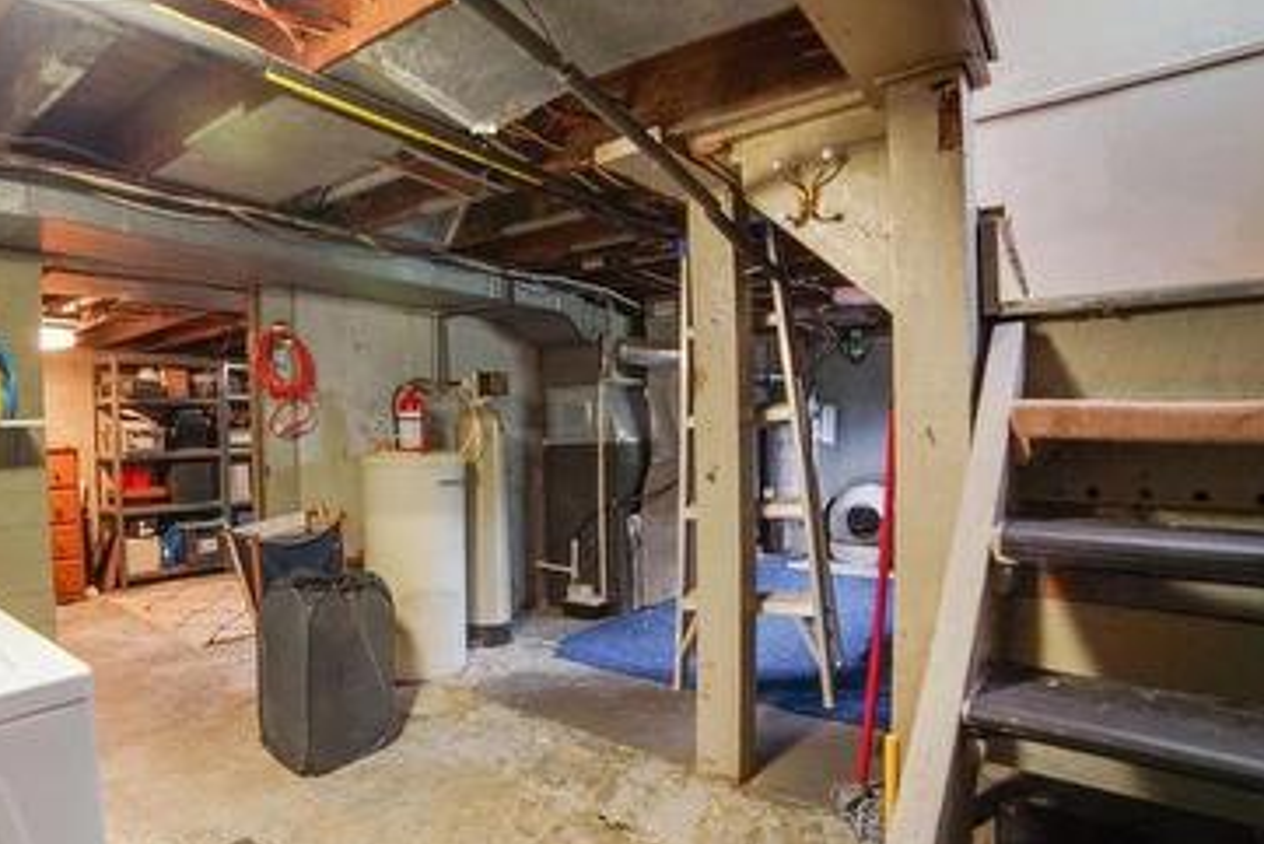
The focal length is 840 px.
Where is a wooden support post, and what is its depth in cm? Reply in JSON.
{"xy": [929, 344], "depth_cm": 187.8}
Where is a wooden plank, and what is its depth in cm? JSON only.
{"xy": [943, 716], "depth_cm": 127.7}
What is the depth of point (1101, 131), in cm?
274.9
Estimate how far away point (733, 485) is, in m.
2.661
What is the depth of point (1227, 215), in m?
2.574
